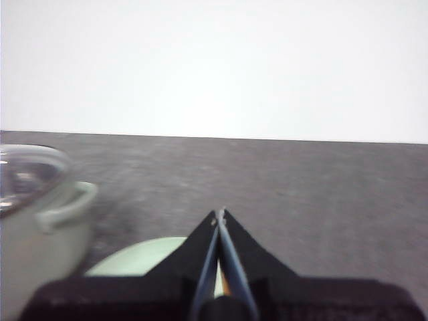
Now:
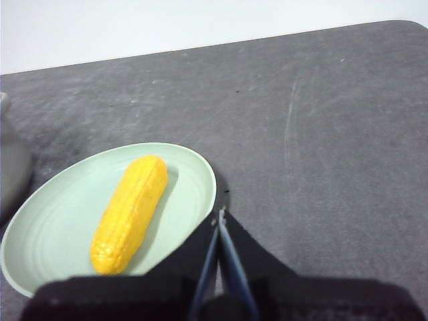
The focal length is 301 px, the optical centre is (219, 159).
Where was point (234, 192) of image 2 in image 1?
hidden
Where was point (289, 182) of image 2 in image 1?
hidden
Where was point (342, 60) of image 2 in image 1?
[380, 180]
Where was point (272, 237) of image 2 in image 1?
out of view
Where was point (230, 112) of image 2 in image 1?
[270, 215]
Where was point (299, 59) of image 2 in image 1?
[339, 170]
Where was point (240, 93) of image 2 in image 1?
[281, 196]
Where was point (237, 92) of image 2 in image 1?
[278, 194]
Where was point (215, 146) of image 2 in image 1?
hidden
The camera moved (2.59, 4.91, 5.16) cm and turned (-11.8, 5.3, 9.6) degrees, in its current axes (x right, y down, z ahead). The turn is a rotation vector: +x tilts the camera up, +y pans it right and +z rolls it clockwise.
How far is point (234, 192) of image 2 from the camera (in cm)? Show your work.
In image 1: hidden, so can't triangulate
Depth ≈ 31.3 cm
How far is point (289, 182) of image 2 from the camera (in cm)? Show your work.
In image 1: hidden, so can't triangulate
Depth ≈ 31.1 cm
